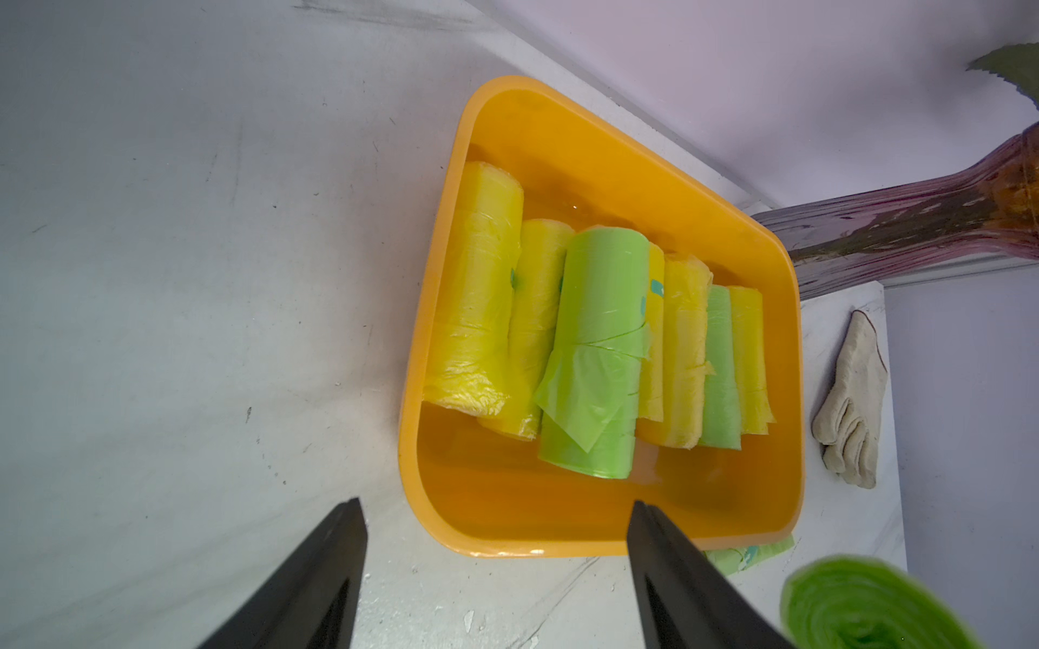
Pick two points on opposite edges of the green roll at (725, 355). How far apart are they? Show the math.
Physical span ≈ 12.5 cm
Edge pixels: (719, 447), (729, 295)
Apparent span = √((729 - 719)² + (447 - 295)²) = 152 px
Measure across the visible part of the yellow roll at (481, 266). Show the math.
Physical span ≈ 13.2 cm
Edge pixels: (462, 411), (495, 168)
Apparent span = √((495 - 462)² + (411 - 168)²) = 245 px
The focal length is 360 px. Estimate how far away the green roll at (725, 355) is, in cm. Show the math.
Distance = focal length × physical span / apparent span = 360 × 12.5 / 152 = 29.6 cm
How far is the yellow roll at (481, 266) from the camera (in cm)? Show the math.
Distance = focal length × physical span / apparent span = 360 × 13.2 / 245 = 19.4 cm
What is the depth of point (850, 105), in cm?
37.5
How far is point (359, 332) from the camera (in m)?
0.219
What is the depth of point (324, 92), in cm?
22.5
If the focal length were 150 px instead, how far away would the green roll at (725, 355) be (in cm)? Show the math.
Distance = focal length × physical span / apparent span = 150 × 12.5 / 152 = 12.3 cm
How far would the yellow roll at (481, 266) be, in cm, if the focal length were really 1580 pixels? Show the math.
Distance = focal length × physical span / apparent span = 1580 × 13.2 / 245 = 85.1 cm
